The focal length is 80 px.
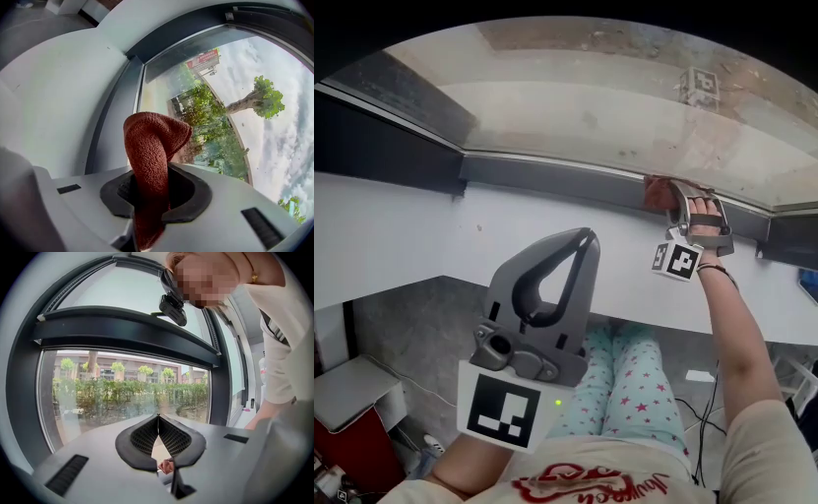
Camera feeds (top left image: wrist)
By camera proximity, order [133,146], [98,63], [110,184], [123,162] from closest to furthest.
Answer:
[110,184] → [133,146] → [123,162] → [98,63]

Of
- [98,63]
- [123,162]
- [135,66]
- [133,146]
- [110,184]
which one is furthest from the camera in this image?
[135,66]

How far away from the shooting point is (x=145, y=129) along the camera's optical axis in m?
0.09

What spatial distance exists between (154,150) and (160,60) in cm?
52.3

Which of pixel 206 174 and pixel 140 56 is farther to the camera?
pixel 140 56

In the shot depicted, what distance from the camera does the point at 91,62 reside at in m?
0.19

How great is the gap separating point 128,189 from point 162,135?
0.06 metres

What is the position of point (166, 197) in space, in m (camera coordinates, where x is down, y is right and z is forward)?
(0.071, 0.010, 0.067)

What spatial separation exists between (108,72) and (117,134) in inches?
9.98

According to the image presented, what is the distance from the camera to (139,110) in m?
0.24

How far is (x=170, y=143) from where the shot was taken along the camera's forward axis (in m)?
0.09

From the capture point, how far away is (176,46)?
12.95 inches

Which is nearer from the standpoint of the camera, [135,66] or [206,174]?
[206,174]

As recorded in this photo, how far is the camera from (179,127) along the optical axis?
94 mm

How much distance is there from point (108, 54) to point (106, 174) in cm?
45.2

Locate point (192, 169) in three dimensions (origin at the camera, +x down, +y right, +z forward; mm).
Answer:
(45, 37, 77)

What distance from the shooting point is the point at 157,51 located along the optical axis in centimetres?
35.8

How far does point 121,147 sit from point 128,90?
18.0cm

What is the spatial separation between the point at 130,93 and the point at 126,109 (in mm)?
68

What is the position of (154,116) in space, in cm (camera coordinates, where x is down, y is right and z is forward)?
(-1.0, -0.3, 9.0)

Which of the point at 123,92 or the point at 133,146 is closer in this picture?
the point at 133,146

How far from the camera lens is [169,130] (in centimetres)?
9.2

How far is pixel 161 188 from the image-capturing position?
6.7 centimetres
